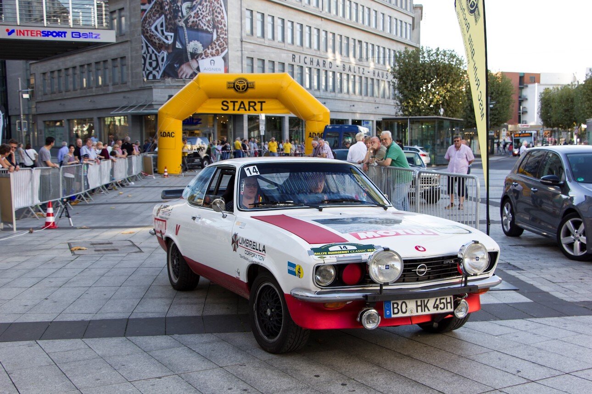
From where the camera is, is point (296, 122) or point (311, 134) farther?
point (296, 122)

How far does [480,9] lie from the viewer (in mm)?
8148

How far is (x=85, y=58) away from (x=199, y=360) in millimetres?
53713

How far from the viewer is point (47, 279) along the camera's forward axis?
779 centimetres

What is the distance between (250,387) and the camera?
13.9ft

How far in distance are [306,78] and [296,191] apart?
51.4 meters

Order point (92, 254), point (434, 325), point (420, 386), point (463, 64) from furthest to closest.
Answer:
point (463, 64) > point (92, 254) > point (434, 325) > point (420, 386)

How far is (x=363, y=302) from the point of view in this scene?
4.48 m

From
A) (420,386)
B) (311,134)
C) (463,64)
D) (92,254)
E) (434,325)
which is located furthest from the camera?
(463,64)

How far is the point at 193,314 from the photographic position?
6.21 m

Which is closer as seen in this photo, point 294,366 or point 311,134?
point 294,366

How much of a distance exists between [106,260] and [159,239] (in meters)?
1.78

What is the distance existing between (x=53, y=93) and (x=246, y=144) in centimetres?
2895

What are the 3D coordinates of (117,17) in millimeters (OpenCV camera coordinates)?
(-14078, -14187, 48625)

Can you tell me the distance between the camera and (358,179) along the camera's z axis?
6.33 m

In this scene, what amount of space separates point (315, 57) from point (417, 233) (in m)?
54.0

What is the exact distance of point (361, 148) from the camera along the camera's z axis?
594 inches

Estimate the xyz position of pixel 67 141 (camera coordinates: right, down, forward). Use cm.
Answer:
(-2094, -511, 5662)

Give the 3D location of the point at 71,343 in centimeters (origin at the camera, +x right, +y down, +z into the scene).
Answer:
(-193, 126, 531)

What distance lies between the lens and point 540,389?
4.20 m

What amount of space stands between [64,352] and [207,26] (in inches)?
1669

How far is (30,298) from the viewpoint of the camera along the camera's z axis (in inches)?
269

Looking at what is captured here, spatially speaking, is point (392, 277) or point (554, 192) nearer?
point (392, 277)
